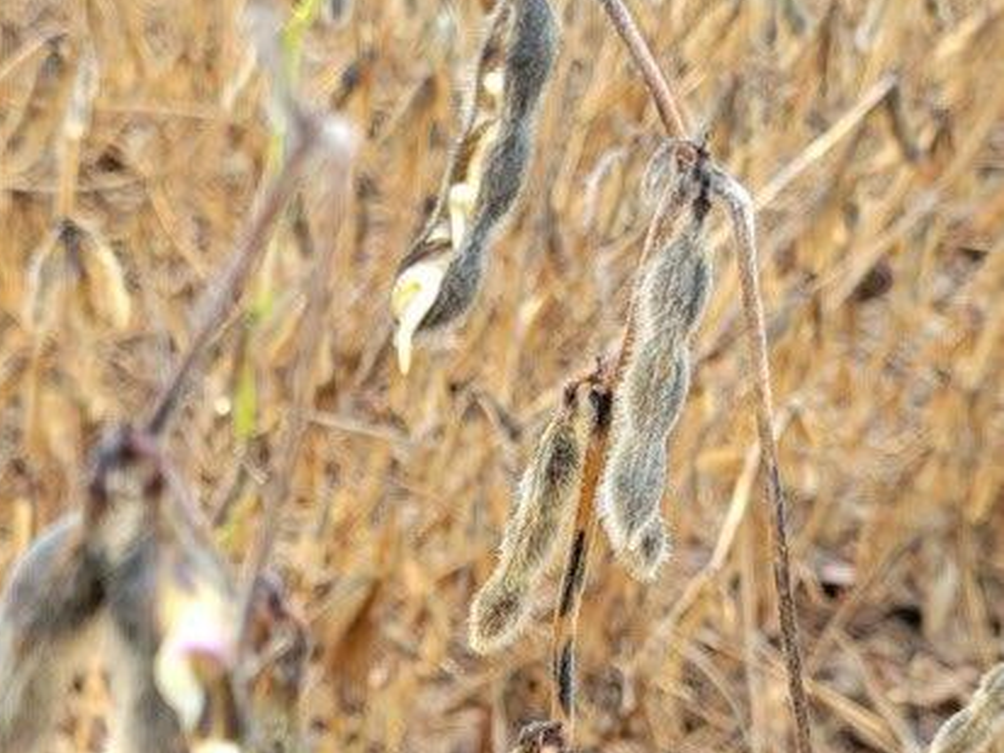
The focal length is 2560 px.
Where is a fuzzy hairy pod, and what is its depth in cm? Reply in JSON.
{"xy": [657, 372], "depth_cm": 29.8}
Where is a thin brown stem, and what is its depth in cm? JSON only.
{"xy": [297, 394], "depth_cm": 23.0}
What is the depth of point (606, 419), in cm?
30.8
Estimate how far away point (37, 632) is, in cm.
21.7
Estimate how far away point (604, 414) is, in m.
0.308
